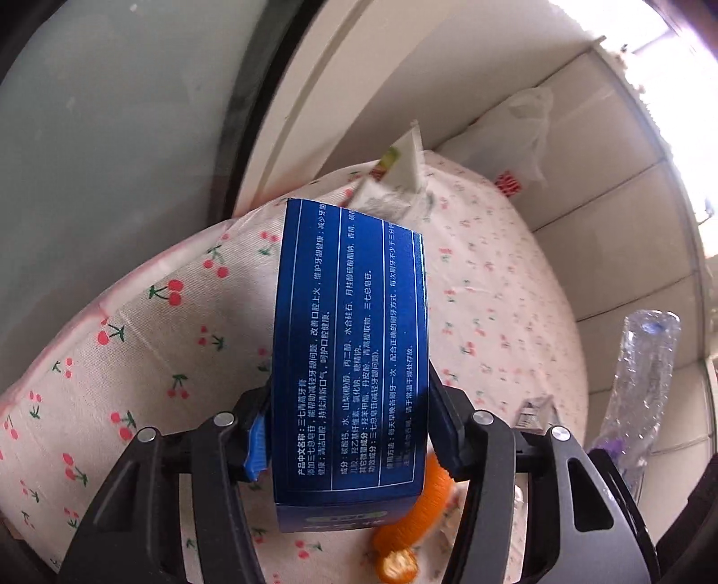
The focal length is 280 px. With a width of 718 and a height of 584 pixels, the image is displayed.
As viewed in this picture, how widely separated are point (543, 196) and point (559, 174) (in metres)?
0.10

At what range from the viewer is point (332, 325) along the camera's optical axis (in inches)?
3.74

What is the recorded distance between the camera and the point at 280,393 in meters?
0.09

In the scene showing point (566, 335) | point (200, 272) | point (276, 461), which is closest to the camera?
point (276, 461)

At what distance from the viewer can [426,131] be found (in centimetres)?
54.8

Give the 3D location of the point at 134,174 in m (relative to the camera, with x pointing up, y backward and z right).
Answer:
(0.062, -0.096, -0.110)

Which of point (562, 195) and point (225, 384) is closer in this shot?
point (225, 384)

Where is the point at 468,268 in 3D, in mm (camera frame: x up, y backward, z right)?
(28, -253, 113)

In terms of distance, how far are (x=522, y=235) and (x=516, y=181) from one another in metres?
0.38

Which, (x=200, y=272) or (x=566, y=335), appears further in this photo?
(x=566, y=335)

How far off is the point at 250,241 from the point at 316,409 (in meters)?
0.10

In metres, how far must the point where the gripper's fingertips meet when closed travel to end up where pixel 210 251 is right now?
0.10

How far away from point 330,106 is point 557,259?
1003 millimetres

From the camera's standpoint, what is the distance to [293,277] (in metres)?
0.10

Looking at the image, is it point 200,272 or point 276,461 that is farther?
point 200,272

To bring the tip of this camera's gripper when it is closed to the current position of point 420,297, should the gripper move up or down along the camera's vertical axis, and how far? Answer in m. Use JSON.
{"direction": "up", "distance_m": 0.035}

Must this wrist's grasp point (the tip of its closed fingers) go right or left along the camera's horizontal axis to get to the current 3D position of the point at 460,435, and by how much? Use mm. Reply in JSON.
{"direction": "right", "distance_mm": 35}

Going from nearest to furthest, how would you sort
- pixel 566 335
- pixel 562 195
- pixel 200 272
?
pixel 200 272, pixel 566 335, pixel 562 195

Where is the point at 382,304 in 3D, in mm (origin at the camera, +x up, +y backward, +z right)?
(-2, -102, 11)

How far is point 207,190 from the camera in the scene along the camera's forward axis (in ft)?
0.48

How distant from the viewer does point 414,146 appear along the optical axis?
170mm

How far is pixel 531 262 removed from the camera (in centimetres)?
36.2

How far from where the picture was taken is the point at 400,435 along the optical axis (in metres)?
0.09

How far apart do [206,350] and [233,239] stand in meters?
0.06

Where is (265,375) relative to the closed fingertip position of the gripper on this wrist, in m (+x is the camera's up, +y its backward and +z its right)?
(-0.005, -0.001, -0.044)

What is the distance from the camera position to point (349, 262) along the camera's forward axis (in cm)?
10.0

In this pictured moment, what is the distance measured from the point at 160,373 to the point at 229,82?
13.9cm
